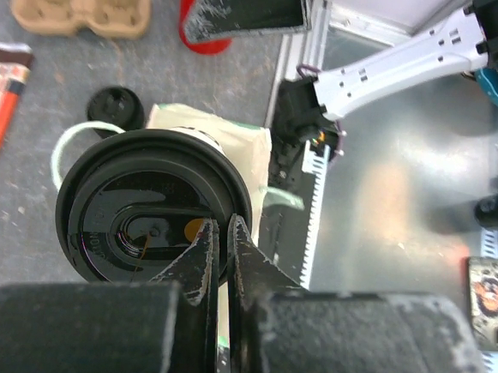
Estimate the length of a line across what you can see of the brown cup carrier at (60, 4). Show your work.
Actual size ≈ 21.8 cm
Opposite edges: (10, 2), (150, 8)
Size in the image = √((150 - 10)² + (8 - 2)²) = 140 px
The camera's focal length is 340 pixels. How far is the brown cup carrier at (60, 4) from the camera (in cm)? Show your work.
Depth = focal length · actual size / size in the image = 340 · 21.8 / 140 = 52.9 cm
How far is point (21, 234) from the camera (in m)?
0.51
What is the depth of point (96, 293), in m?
0.03
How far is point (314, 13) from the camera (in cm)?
69.0
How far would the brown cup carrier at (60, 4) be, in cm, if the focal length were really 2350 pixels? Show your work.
Depth = focal length · actual size / size in the image = 2350 · 21.8 / 140 = 365.9 cm
